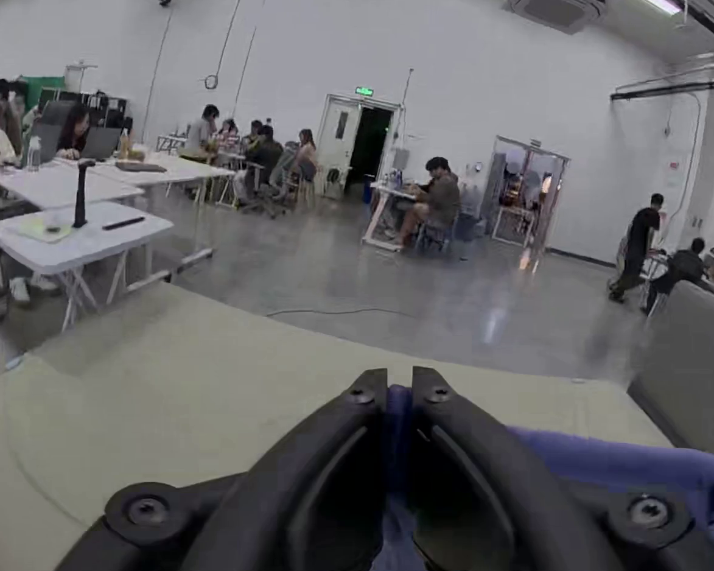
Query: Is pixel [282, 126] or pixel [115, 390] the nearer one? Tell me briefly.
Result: Of pixel [282, 126] and pixel [115, 390], the one in front from the camera's view is pixel [115, 390].
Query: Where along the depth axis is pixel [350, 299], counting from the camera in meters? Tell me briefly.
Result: The camera is separated from pixel [350, 299] by 2.79 m.
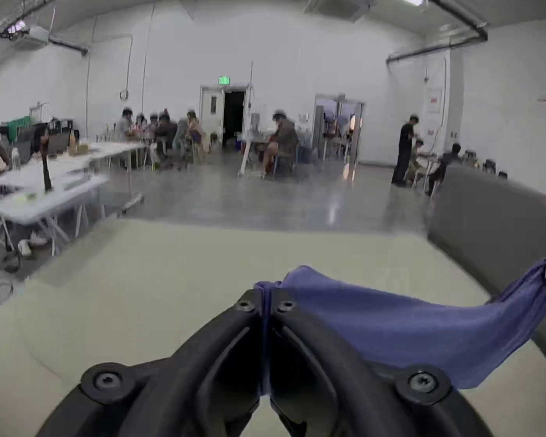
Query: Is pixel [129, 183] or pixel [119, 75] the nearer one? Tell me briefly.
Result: Of pixel [129, 183] and pixel [119, 75], the one in front from the camera's view is pixel [129, 183].
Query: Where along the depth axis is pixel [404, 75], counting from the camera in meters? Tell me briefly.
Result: The camera is separated from pixel [404, 75] by 5.70 m.
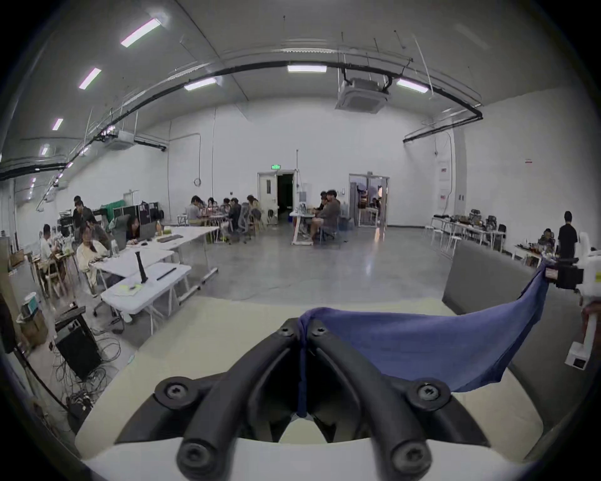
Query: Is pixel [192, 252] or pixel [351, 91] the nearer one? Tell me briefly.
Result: Of pixel [192, 252] and pixel [351, 91], the one in front from the camera's view is pixel [351, 91].
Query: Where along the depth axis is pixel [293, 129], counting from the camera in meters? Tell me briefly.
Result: The camera is separated from pixel [293, 129] by 5.96 m.
